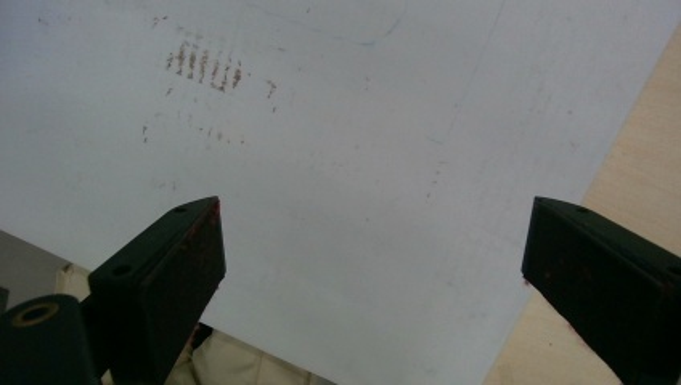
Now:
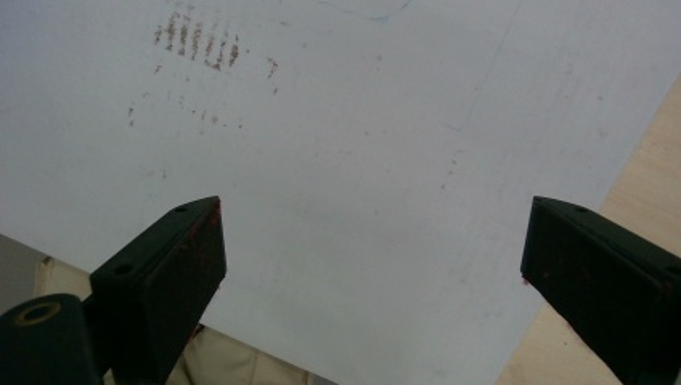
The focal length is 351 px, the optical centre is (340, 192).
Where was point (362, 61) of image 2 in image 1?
[351, 82]
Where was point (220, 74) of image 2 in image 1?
[225, 95]
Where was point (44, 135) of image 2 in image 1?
[67, 152]
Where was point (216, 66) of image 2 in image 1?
[220, 88]
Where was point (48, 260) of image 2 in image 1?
[68, 268]
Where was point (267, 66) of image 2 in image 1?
[266, 87]
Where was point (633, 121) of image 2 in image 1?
[602, 133]
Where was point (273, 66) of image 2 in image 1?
[272, 87]
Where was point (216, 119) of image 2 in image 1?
[220, 135]
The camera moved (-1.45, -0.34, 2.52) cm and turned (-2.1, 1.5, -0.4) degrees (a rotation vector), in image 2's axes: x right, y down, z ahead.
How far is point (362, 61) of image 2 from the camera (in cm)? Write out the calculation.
In image 1: (351, 82)
Lens distortion: small
With the camera's turn undone = (351, 82) rotated by (2.1, -1.5, 0.4) degrees = (343, 68)
Parallax in x = 343 - 362 = -19 px
Pixels from centre = 343 - 340 = 3 px
Depth = (focal length × move right - pixels from centre × move ahead) / parallax = (351 × (-1.45) - 3 × 2.52) / (-19) = (-508.95 - 7.56) / (-19) = -516.51 / (-19) = 27.2 cm
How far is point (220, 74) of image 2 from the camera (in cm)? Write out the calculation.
In image 1: (225, 95)
Lens distortion: small
With the camera's turn undone = (225, 95) rotated by (2.1, -1.5, 0.4) degrees = (214, 79)
Parallax in x = 214 - 220 = -6 px, too small to triangulate
Depth ≈ 28.9 cm
